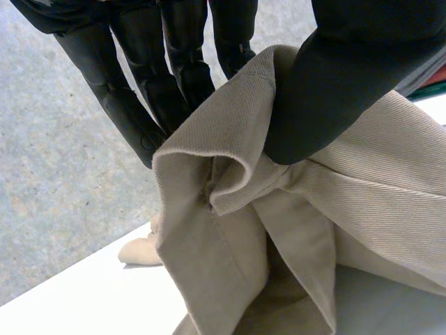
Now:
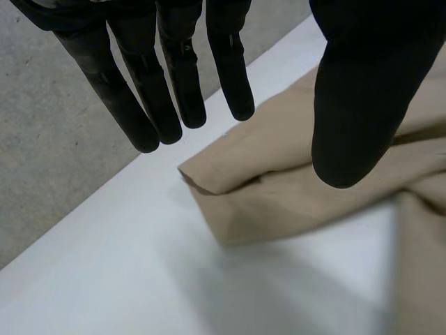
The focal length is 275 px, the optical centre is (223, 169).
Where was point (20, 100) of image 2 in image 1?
[50, 156]
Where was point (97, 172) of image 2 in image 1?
[99, 235]
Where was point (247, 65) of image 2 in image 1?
hidden
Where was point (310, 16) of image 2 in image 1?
hidden
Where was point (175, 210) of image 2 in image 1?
[160, 280]
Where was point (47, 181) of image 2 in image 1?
[48, 235]
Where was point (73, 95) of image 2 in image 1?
[97, 159]
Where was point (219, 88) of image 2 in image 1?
hidden
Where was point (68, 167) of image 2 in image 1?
[73, 224]
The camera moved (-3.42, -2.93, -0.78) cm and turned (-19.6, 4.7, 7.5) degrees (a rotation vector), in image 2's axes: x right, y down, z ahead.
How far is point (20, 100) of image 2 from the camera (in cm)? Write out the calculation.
Same point in image 1: (50, 156)
Lens distortion: small
Corrected for the turn = (50, 156) rotated by (19.6, -4.7, -7.5) degrees = (-3, 81)
Shift in x = -3 - 20 = -23 px
Pixels from centre = -3 - 223 = -226 px
Depth = (focal length * move right - pixels from centre * move ahead) / shift = (275 * (-3.42) - (-226) * (-0.78)) / (-23) = (-940.5 - 176.28) / (-23) = -1116.78 / (-23) = 48.6 cm
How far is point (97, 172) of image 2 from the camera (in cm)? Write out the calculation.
Same point in image 1: (99, 235)
Lens distortion: small
Corrected for the turn = (99, 235) rotated by (19.6, -4.7, -7.5) degrees = (79, 158)
Shift in x = 79 - 97 = -18 px
Pixels from centre = 79 - 223 = -144 px
Depth = (focal length * move right - pixels from centre * move ahead) / shift = (275 * (-3.42) - (-144) * (-0.78)) / (-18) = (-940.5 - 112.32) / (-18) = -1052.82 / (-18) = 58.5 cm
